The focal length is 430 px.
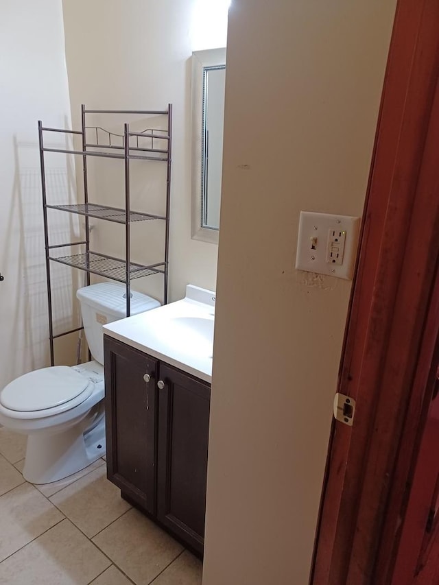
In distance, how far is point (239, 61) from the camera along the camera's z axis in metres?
0.81

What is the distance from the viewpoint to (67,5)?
2037mm

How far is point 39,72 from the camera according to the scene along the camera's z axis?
2055 mm

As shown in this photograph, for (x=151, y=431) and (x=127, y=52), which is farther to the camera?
(x=127, y=52)

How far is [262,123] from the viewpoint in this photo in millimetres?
814

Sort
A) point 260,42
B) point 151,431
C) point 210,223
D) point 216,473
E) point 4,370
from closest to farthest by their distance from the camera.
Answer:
point 260,42 < point 216,473 < point 151,431 < point 210,223 < point 4,370

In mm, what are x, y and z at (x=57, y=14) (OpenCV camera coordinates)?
(-779, -1338, 2055)

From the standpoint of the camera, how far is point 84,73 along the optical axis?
207 centimetres

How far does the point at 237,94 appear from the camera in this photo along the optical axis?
2.72ft

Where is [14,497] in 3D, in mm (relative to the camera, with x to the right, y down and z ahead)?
(-882, 884, 1843)

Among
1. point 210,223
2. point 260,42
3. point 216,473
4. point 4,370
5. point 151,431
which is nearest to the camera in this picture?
point 260,42

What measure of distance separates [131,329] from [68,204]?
1.11 m

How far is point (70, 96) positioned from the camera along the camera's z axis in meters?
2.18

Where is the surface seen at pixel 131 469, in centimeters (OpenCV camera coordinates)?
(-35, 70, 168)

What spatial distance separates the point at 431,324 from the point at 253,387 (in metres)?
0.46

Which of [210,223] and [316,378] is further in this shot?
[210,223]

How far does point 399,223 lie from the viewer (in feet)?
1.86

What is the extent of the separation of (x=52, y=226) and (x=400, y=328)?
2.08 metres

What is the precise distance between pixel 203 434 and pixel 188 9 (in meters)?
1.55

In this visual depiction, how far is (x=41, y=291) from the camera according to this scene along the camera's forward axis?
2.31 m

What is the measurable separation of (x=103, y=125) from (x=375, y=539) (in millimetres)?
2006

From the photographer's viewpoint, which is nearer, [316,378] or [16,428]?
[316,378]

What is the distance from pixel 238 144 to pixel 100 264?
5.05 ft
